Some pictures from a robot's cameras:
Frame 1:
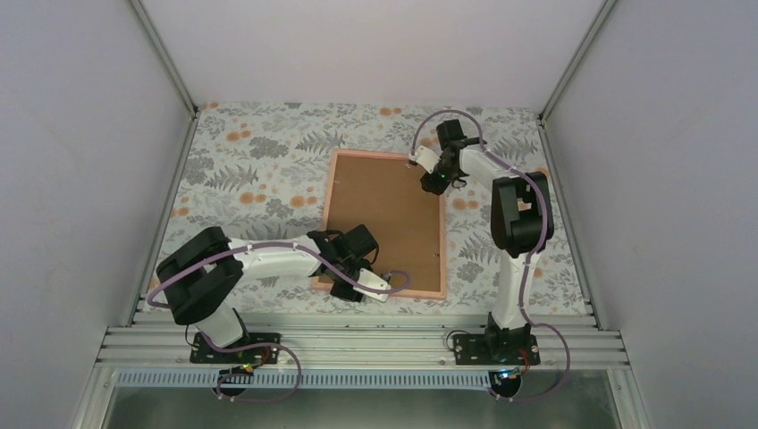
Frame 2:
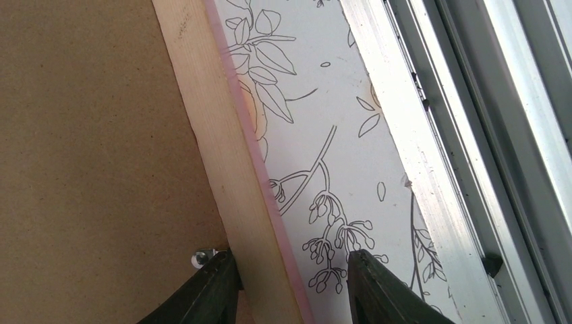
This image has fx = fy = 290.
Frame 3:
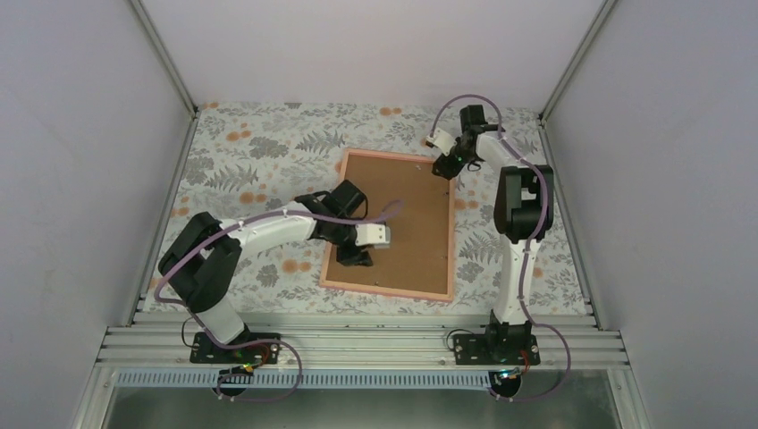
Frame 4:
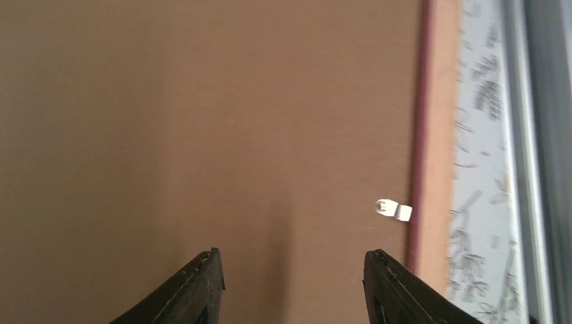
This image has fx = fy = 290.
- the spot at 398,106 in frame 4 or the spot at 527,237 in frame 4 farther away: the spot at 527,237 in frame 4
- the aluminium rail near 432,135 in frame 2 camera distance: 12.1 cm
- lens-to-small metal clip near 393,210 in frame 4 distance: 15.1 cm
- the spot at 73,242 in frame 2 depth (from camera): 10.8 cm
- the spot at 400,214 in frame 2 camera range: 10.6 cm
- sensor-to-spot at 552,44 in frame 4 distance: 18.5 cm
